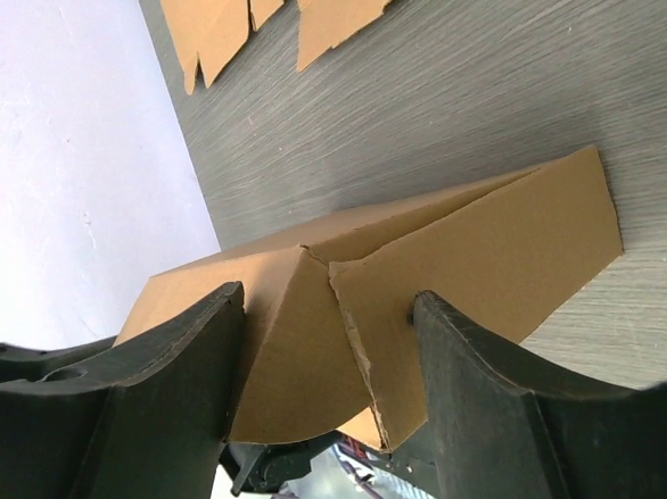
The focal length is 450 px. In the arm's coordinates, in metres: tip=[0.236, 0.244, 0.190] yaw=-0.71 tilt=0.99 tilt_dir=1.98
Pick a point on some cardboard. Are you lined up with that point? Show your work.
Cardboard: pixel (505, 244)
Where the gripper would land if lowered vertically: (592, 187)
Error right in the image ~ 0.014 m, ignoring height (the point only appears left of the landing spot because of the viewpoint)
Error up in the image ~ 0.003 m
Image right, in the arm's axes = (cos(yaw), sin(yaw)) = (cos(-0.71), sin(-0.71)) = (0.758, -0.652)
Image up, in the arm's axes = (-sin(yaw), cos(yaw)) = (0.652, 0.758)
Move = error right * image right + error up * image up = 0.014 * (0.758, -0.652) + 0.003 * (0.652, 0.758) = (0.013, -0.007) m
Target = tip + move = (0.236, 0.244) + (0.013, -0.007) = (0.249, 0.237) m
Length of the move = sqrt(0.013**2 + (-0.007)**2) = 0.015 m
Lined up (within 0.02 m)? 0.015 < 0.02, so yes
